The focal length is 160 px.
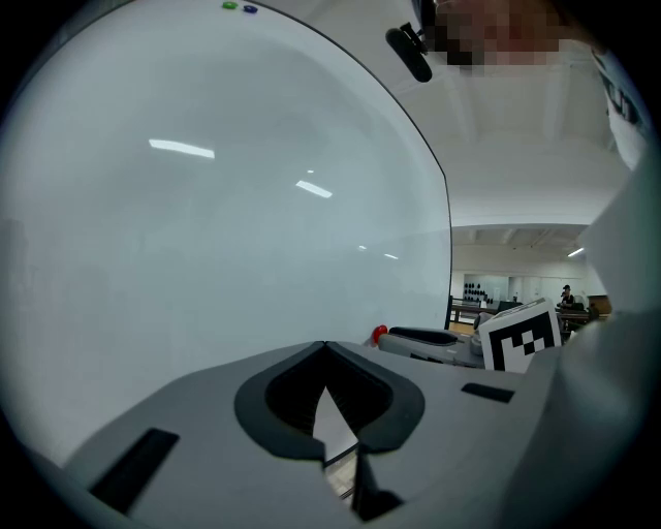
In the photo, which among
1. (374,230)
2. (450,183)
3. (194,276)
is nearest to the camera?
(194,276)

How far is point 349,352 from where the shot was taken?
0.277 feet

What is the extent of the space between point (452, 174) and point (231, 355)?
10.740 ft

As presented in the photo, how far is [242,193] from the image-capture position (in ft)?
0.344

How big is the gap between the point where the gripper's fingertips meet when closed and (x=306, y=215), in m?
0.108

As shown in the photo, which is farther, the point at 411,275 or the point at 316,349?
the point at 411,275

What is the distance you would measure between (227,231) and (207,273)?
0.032 meters

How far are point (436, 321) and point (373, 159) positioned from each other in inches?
18.49

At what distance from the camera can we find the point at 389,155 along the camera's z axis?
25.1 centimetres

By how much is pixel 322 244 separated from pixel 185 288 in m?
0.120

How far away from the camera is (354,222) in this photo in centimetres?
18.4

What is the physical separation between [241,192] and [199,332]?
0.106 m

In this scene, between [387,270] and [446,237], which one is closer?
[387,270]

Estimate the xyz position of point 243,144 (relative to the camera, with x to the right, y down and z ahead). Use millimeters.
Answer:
(-72, -101, 102)

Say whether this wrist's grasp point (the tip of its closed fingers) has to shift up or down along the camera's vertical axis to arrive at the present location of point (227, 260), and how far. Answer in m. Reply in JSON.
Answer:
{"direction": "up", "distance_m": 0.056}

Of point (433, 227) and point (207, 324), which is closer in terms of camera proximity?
point (207, 324)

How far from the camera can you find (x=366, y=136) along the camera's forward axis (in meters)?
0.206

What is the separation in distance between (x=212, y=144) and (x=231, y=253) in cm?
9.0

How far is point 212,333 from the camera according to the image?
90 mm

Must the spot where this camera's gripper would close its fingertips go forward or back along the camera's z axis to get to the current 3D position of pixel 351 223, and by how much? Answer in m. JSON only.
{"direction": "forward", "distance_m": 0.070}

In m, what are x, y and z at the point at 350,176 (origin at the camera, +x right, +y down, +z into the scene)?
(0.027, -0.112, 0.181)

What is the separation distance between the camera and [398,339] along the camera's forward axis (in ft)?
0.551

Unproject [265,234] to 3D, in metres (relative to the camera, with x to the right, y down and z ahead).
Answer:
(-0.051, -0.024, 0.118)

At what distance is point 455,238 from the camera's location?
4.286 metres

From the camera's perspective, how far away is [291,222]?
5.21 inches

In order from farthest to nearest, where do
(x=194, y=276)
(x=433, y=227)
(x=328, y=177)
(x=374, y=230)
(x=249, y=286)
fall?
(x=433, y=227), (x=374, y=230), (x=328, y=177), (x=249, y=286), (x=194, y=276)

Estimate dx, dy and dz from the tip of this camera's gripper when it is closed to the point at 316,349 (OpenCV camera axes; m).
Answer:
(-0.016, 0.001, -0.019)
